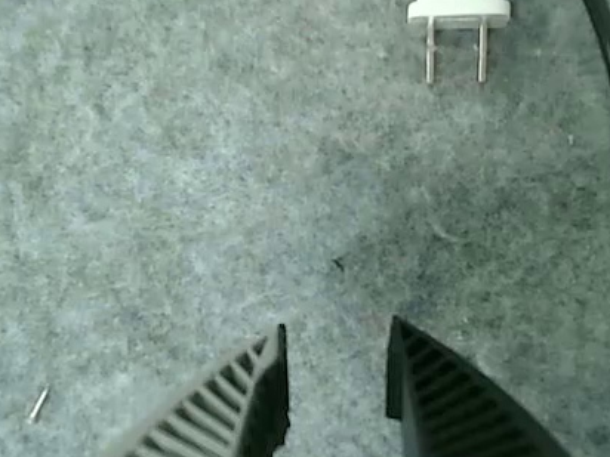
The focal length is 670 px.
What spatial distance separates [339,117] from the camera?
13.9cm

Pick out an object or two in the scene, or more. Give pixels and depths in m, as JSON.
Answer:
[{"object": "small metal scrap", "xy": [39, 404], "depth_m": 0.145}]

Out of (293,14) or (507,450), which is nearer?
(507,450)

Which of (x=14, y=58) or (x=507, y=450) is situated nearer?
(x=507, y=450)

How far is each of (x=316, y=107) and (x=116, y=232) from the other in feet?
0.163

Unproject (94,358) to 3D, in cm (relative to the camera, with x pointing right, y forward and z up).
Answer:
(-4.4, 14.4, -2.7)

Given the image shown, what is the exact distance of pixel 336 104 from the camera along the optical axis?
0.139 meters

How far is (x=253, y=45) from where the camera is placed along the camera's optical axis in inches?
5.54

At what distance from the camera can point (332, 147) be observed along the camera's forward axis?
139 millimetres

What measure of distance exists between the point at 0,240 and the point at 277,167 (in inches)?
2.39

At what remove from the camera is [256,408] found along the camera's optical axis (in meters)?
0.102

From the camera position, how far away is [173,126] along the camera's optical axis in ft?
0.469

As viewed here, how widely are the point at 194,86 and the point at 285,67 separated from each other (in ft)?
0.064

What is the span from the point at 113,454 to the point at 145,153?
7.0 centimetres

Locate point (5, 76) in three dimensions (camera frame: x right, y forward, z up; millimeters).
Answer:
(-64, 148, 32)

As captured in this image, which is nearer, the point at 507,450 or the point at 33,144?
the point at 507,450

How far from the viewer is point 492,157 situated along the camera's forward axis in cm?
13.6

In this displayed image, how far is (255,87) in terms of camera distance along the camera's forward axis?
14.1 cm
